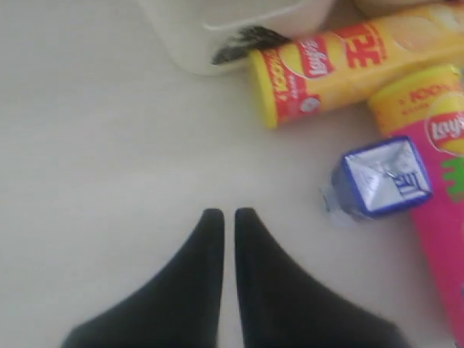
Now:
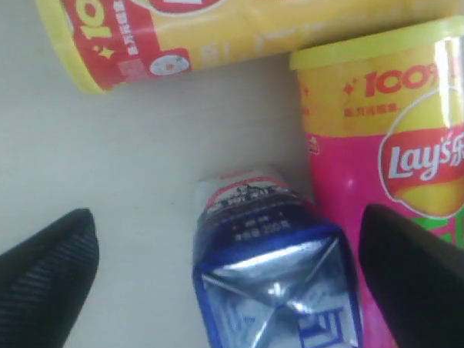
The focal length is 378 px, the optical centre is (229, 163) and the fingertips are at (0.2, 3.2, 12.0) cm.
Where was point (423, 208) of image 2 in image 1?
[457, 151]
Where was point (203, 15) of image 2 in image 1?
[327, 77]
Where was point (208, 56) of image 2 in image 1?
[328, 99]
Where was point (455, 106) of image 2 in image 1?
[460, 101]
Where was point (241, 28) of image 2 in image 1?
[344, 82]
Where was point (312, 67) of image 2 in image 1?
[381, 99]
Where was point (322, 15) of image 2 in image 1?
[382, 74]
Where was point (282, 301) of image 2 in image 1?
[384, 172]
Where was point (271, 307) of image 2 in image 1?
[380, 173]
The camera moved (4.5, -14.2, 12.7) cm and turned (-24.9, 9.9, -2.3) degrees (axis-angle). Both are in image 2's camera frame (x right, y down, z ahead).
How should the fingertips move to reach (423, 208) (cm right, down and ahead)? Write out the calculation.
In image 1: (457, 151)
Lens distortion: small
With the camera's turn undone = (457, 151) rotated by (24.9, -9.9, 2.3) degrees = (397, -10)
Disparity in y = -10 − 208 = -218 px
Pixels from centre = -10 − 163 = -173 px
Depth = (focal length × move down − pixels from centre × move ahead) / disparity = (378 × (-14.2) − (-173) × 12.7) / (-218) = (-5367.6 − (-2197.1)) / (-218) = -3170.5 / (-218) = 14.5 cm
Right of the camera = (x − centre x) × depth / focal length = (423 − 229) × 14.5 / 378 = 7.4 cm
Down from the camera = (y − centre y) × depth / focal length = (208 − 163) × 14.5 / 378 = 1.7 cm
From the fingertips = (right, down, depth) − fingertips = (7.4, 1.7, 14.5) − (0.2, 3.2, 12.0) = (7.2, -1.5, 2.5) cm
Is that point where the fingertips would close? no
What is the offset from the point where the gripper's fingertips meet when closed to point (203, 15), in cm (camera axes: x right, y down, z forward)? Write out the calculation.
In image 1: (327, 77)
Lens distortion: small
With the camera's turn undone = (327, 77) rotated by (24.9, -9.9, 2.3) degrees = (280, -118)
Disparity in y = -118 − 15 = -133 px
Pixels from centre = -118 − 163 = -281 px
Depth = (focal length × move down − pixels from centre × move ahead) / disparity = (378 × (-14.2) − (-281) × 12.7) / (-133) = (-5367.6 − (-3568.7)) / (-133) = -1798.9 / (-133) = 13.5 cm
Right of the camera = (x − centre x) × depth / focal length = (203 − 229) × 13.5 / 378 = -0.9 cm
Down from the camera = (y − centre y) × depth / focal length = (15 − 163) × 13.5 / 378 = -5.3 cm
From the fingertips = (right, down, depth) − fingertips = (-0.9, -5.3, 13.5) − (0.2, 3.2, 12.0) = (-1.1, -8.5, 1.5) cm
Is that point where the fingertips would close? no
